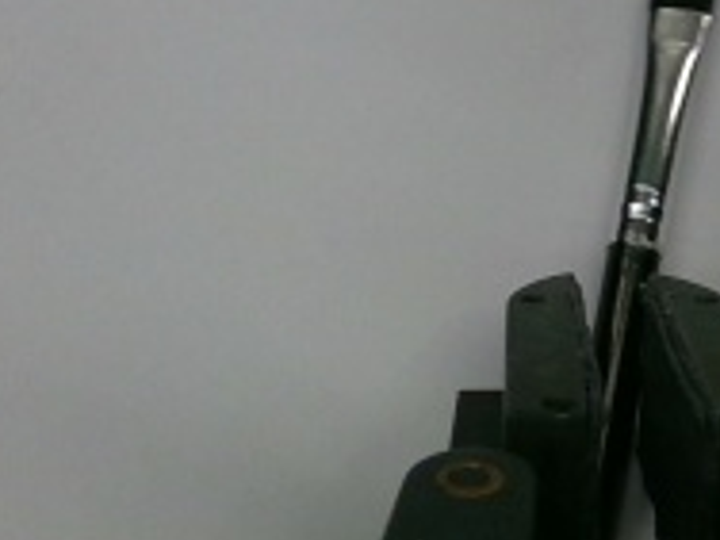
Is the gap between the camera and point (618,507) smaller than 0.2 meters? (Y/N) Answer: Y
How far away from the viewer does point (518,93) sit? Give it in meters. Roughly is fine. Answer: 0.12
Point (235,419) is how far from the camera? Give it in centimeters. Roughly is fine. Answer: 12
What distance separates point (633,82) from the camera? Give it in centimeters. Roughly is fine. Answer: 12
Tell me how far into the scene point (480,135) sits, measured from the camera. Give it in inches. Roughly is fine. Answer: 5
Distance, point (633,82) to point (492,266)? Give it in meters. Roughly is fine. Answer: 0.04
